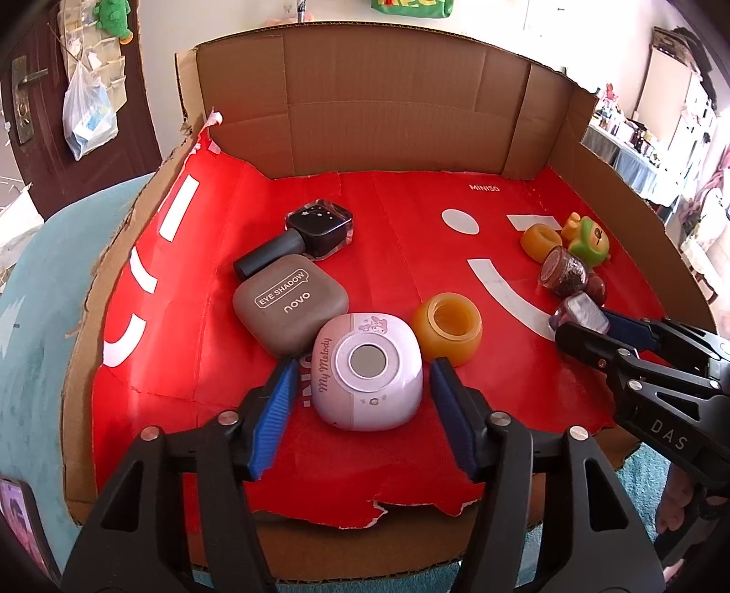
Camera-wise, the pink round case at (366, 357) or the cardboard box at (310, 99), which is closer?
the pink round case
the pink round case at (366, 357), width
about 4.4 centimeters
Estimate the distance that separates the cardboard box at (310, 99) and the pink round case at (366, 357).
about 19.5 centimeters
